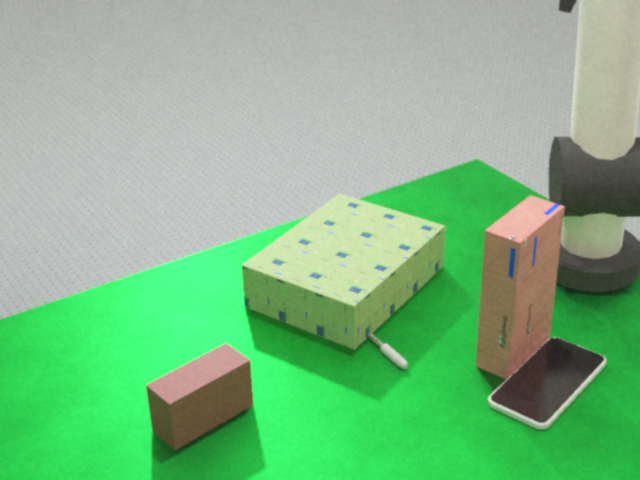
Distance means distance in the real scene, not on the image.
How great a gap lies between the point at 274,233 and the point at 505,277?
43.1cm

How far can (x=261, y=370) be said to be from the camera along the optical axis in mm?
1174

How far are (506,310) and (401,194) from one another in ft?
1.454

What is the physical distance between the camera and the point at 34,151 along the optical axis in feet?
11.143

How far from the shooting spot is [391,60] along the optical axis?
4.015m

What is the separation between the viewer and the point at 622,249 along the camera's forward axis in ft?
4.303

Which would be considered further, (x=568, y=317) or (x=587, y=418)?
(x=568, y=317)

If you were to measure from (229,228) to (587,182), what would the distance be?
5.923 feet

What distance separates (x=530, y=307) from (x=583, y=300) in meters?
0.173

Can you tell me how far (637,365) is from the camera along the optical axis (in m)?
1.167

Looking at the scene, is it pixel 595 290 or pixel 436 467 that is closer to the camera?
pixel 436 467

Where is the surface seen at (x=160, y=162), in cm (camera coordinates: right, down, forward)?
(-50.5, -24.5, 330.9)

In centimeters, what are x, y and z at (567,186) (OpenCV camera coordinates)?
(29.3, -6.3, 123.5)

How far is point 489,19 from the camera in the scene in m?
4.391

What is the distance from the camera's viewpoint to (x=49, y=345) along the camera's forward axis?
122.3 cm

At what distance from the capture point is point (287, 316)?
1.244 m

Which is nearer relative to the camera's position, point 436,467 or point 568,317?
point 436,467
